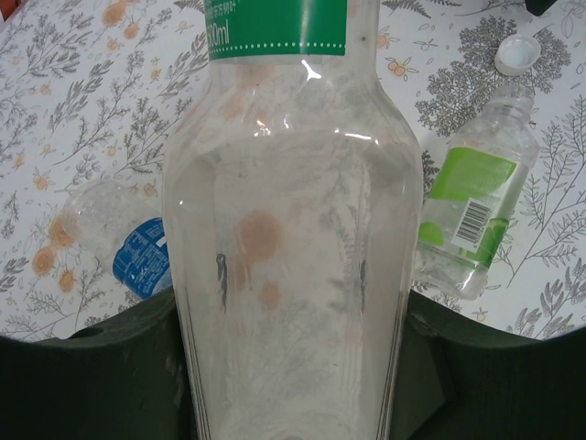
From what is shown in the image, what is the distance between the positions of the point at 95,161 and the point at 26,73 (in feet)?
0.55

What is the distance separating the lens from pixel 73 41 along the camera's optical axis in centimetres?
42.8

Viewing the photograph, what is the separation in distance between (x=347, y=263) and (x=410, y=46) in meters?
0.32

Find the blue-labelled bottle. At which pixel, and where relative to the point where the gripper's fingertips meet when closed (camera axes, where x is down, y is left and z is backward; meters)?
(138, 258), offset (0.011, 0.122, -0.136)

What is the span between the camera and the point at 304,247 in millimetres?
74

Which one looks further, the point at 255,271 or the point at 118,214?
the point at 118,214

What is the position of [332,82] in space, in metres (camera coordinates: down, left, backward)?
(-0.027, -0.009, -0.071)

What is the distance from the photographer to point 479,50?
314mm

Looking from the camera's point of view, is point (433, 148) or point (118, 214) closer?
point (433, 148)

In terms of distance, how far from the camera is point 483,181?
24.0 cm

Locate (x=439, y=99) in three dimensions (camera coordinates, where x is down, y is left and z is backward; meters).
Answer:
(-0.107, -0.133, -0.314)

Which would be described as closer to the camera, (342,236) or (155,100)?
(342,236)

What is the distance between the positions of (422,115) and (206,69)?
224 millimetres

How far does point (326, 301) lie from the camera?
0.08m

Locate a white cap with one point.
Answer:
(517, 55)

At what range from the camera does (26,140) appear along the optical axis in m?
0.42

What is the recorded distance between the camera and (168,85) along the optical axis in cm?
38.4

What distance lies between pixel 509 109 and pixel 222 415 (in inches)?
10.92

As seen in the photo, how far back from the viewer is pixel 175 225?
80 mm

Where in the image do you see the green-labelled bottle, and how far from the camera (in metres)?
(472, 211), 0.238 metres

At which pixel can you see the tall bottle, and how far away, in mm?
(293, 230), 73 mm
